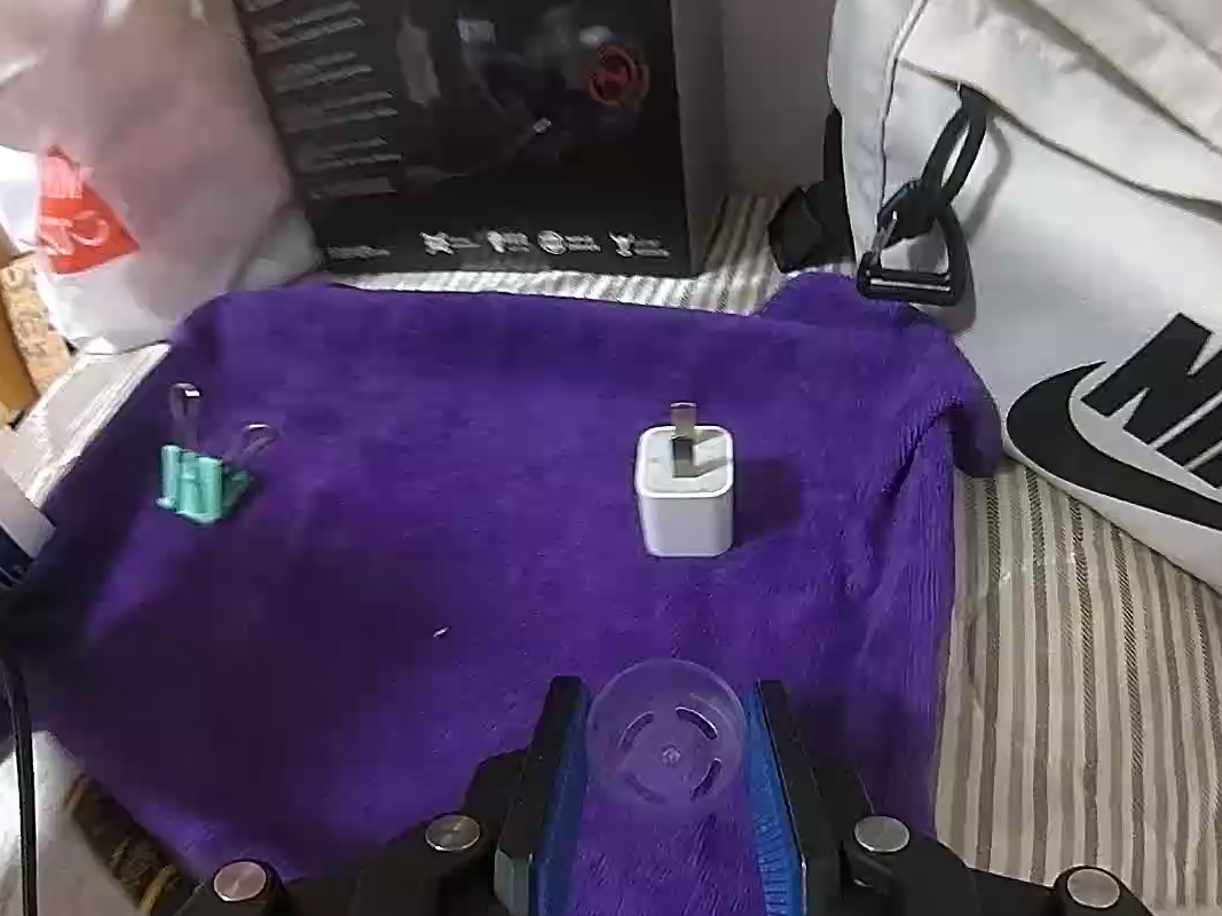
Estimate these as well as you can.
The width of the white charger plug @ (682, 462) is 0.027 meters.
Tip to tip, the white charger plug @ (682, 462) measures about 0.045 meters.
